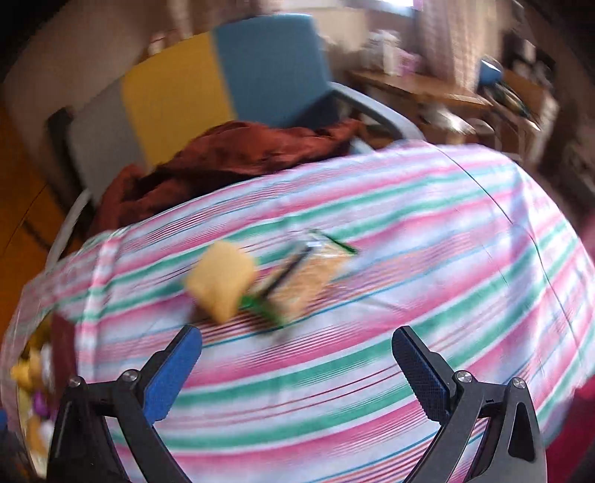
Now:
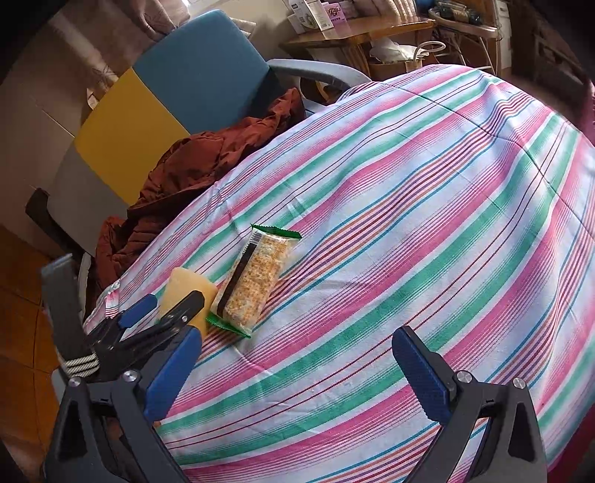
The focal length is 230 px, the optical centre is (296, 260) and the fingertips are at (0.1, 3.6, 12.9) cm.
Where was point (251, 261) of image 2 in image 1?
[308, 260]
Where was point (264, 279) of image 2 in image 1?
[319, 281]
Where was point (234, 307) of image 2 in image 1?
[282, 296]
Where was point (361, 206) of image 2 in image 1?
[408, 247]
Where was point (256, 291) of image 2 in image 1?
[309, 288]
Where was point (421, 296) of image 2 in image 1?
[442, 329]
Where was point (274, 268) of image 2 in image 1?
[327, 274]
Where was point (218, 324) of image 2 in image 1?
[251, 309]
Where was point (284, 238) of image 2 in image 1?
[341, 251]
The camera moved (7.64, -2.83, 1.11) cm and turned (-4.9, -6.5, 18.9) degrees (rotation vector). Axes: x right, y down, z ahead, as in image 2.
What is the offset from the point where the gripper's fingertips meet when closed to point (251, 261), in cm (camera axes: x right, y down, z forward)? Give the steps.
Same point in image 1: (308, 260)
Lens distortion: small
With the camera's turn undone = (308, 260) rotated by (4.9, 6.5, -18.9) degrees = (330, 232)
Disparity in x = 330 − 251 = 79 px
Pixels from centre = 330 − 296 = 34 px
Depth = (focal length × move right − pixels from centre × move ahead) / disparity = (230 × 7.64 − 34 × 1.11) / 79 = (1757.2 − 37.74) / 79 = 1719.46 / 79 = 21.8 cm
Right of the camera = (x − centre x) × depth / focal length = (251 − 296) × 21.8 / 230 = -4.3 cm
Down from the camera = (y − centre y) × depth / focal length = (261 − 260) × 21.8 / 230 = 0.1 cm
From the fingertips = (right, down, depth) − fingertips = (-4.3, 0.1, 21.8) − (0.1, 3.6, 12.9) = (-4.4, -3.5, 8.9) cm
Would closing now pinch that exact spot? no
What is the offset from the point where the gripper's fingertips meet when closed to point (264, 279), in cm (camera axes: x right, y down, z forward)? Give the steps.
Same point in image 1: (319, 281)
Lens distortion: small
With the camera's turn undone = (319, 281) rotated by (4.9, 6.5, -18.9) degrees = (348, 249)
Disparity in x = 348 − 264 = 84 px
Pixels from centre = 348 − 296 = 52 px
Depth = (focal length × move right − pixels from centre × move ahead) / disparity = (230 × 7.64 − 52 × 1.11) / 84 = (1757.2 − 57.72) / 84 = 1699.48 / 84 = 20.2 cm
Right of the camera = (x − centre x) × depth / focal length = (264 − 296) × 20.2 / 230 = -2.8 cm
Down from the camera = (y − centre y) × depth / focal length = (279 − 260) × 20.2 / 230 = 1.7 cm
From the fingertips = (right, down, depth) − fingertips = (-2.8, 1.7, 20.2) − (0.1, 3.6, 12.9) = (-2.9, -1.9, 7.3) cm
Would closing now pinch that exact spot? no
